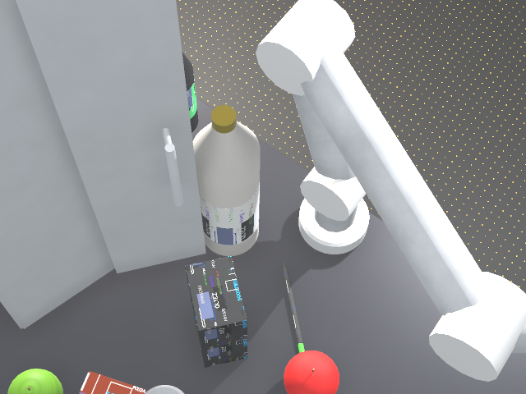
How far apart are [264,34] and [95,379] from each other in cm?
136.3

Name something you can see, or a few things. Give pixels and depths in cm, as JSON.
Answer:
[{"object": "bottle", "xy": [228, 183], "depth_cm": 103.4}]

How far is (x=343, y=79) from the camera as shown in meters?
0.908

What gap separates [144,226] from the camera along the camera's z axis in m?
1.104

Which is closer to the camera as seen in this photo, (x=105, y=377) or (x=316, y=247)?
(x=105, y=377)

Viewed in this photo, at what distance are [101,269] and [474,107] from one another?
4.295ft

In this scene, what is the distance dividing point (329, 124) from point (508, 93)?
4.663 feet

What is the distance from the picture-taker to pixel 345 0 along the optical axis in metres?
2.346

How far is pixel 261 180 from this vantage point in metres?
1.294

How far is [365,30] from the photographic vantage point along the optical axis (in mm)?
2295

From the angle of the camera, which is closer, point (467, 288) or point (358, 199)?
point (467, 288)

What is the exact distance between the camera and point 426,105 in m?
2.178

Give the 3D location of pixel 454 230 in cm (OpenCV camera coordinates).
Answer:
(20.7, 3.6, 89.1)

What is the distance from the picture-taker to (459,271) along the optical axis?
866 millimetres

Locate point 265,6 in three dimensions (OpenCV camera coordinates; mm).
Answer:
(6, -541, 2332)

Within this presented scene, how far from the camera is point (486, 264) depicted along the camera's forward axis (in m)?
1.963

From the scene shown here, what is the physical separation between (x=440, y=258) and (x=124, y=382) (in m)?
0.504

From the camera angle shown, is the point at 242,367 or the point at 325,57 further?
the point at 242,367
